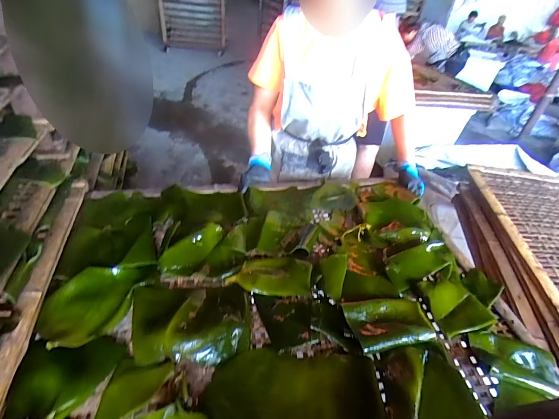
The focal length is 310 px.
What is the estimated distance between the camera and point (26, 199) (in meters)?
0.691

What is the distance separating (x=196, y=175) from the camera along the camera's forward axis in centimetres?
277.4

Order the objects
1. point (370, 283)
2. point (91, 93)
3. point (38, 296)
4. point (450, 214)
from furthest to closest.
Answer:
point (91, 93) > point (450, 214) > point (370, 283) > point (38, 296)

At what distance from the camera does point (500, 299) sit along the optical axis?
0.700m

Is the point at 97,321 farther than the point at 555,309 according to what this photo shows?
No

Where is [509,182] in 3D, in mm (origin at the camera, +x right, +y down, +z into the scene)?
(925, -110, 1244)

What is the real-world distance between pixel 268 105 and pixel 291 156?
19.0 cm

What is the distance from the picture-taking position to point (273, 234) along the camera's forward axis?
84.2 cm

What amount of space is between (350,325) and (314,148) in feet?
2.201

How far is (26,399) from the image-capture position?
1.633ft

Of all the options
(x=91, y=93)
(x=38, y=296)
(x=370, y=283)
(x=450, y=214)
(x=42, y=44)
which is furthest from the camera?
(x=91, y=93)

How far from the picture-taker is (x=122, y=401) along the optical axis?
48.5 cm

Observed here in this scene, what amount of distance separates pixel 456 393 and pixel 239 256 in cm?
49.2

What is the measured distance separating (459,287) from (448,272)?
0.048m

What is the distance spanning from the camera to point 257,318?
0.621m

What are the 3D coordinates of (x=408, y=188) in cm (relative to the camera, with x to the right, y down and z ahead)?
(42.6, -7.0, 103.0)

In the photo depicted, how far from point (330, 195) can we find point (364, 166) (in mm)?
1560

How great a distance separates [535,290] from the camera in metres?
0.788

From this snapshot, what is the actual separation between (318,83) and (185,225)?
1.797ft

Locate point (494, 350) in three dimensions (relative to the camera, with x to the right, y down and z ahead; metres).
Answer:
(0.413, 0.271, 0.592)

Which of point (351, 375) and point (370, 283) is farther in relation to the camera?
point (370, 283)

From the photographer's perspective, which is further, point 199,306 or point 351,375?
point 199,306

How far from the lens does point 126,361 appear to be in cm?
54.0
